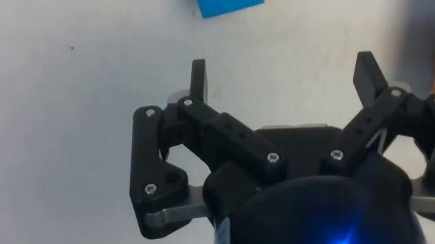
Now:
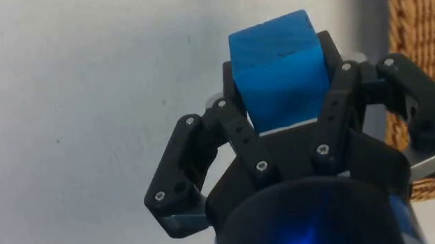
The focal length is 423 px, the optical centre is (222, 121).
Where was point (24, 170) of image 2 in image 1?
[29, 85]
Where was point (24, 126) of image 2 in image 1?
[34, 32]
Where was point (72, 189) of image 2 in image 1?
[79, 112]
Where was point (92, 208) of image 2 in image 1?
[99, 136]
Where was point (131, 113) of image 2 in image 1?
[153, 28]
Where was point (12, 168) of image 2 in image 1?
[17, 81]
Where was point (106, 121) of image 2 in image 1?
[124, 35]
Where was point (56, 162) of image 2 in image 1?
[65, 79]
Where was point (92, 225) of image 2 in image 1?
[97, 156]
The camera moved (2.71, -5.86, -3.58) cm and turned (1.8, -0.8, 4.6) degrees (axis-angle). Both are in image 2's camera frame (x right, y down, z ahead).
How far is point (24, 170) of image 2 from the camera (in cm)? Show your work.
Same point in image 1: (29, 85)
Lens distortion: small
Corrected for the turn = (29, 85) rotated by (-1.8, 0.8, -4.6) degrees = (35, 114)
Disparity in y = 114 - 170 = -56 px
Pixels from centre = 114 - 121 = -7 px
Depth = (focal length × move down - pixels from centre × move ahead) / disparity = (423 × (-5.86) - (-7) × (-3.58)) / (-56) = (-2478.78 - 25.06) / (-56) = -2503.84 / (-56) = 44.7 cm
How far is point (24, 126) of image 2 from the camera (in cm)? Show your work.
Same point in image 1: (34, 32)
Lens distortion: small
Corrected for the turn = (34, 32) rotated by (-1.8, 0.8, -4.6) degrees = (36, 61)
Disparity in y = 61 - 126 = -65 px
Pixels from centre = 61 - 121 = -60 px
Depth = (focal length × move down - pixels from centre × move ahead) / disparity = (423 × (-5.86) - (-60) × (-3.58)) / (-65) = (-2478.78 - 214.8) / (-65) = -2693.58 / (-65) = 41.4 cm
